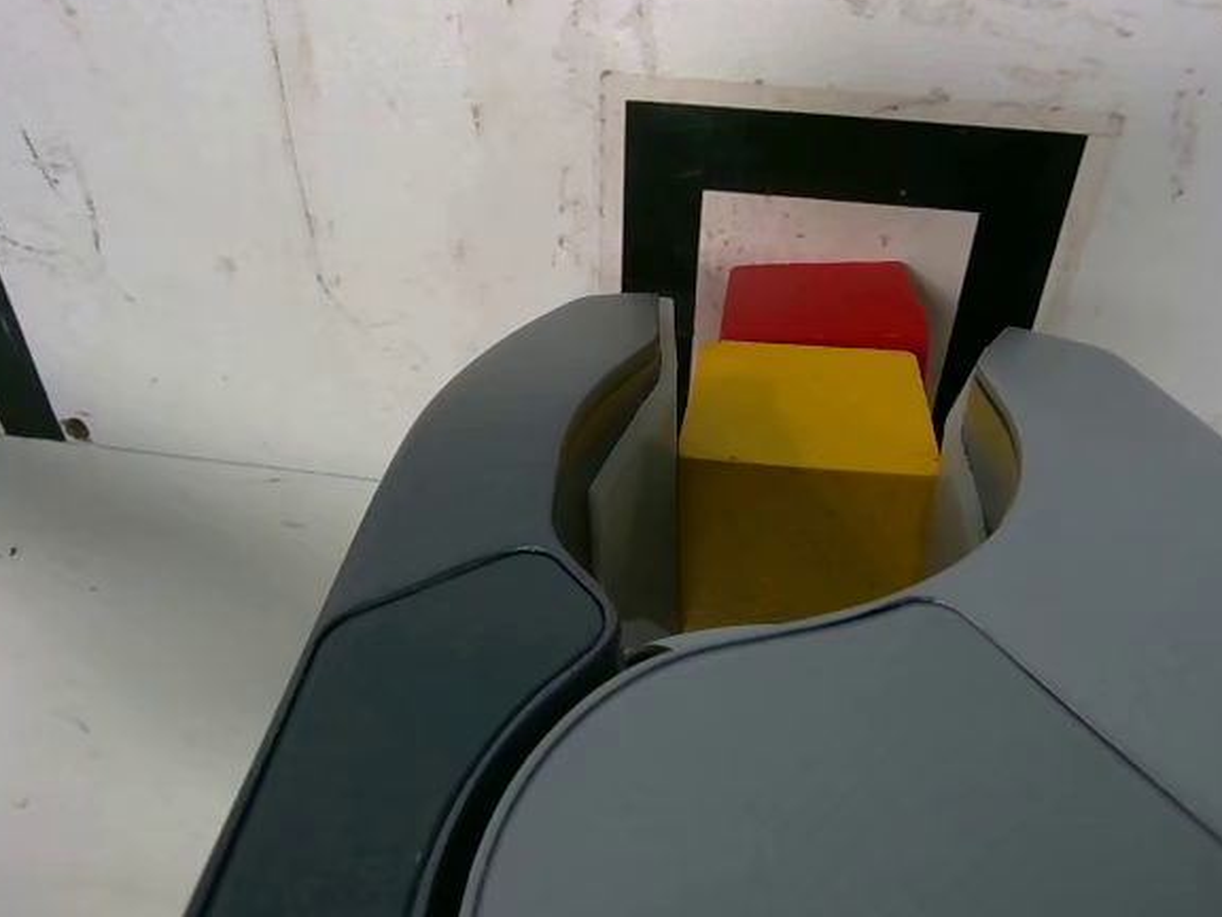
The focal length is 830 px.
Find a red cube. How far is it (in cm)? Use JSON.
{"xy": [777, 302], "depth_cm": 16.7}
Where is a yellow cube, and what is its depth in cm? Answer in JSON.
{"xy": [773, 497], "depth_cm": 11.6}
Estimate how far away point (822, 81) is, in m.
0.170
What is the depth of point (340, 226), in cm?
20.1
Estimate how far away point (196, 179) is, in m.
0.200
